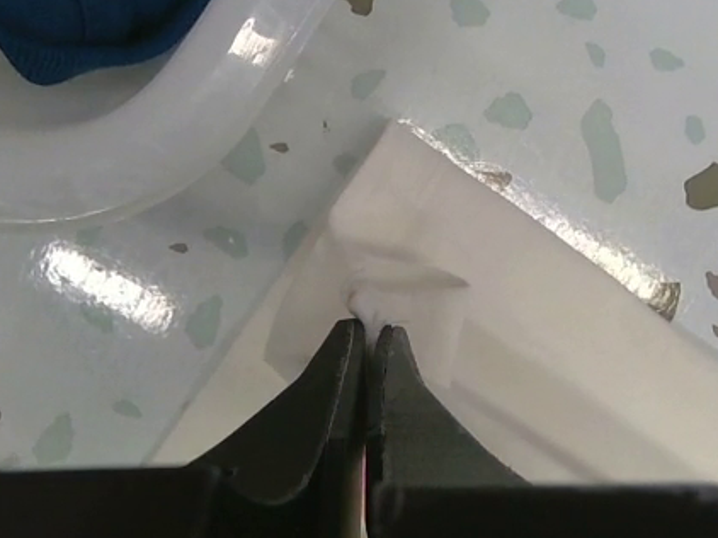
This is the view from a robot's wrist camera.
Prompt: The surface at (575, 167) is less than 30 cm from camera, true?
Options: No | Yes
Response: Yes

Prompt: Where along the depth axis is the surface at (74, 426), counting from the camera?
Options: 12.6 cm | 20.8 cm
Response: 20.8 cm

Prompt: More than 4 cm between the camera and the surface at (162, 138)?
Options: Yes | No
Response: Yes

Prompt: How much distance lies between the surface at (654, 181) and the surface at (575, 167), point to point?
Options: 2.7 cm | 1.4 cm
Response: 2.7 cm

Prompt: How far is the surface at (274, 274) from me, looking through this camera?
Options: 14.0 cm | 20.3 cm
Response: 20.3 cm

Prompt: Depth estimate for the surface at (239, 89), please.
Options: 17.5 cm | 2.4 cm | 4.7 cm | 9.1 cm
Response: 9.1 cm

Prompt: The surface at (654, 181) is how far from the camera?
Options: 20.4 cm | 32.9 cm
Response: 20.4 cm

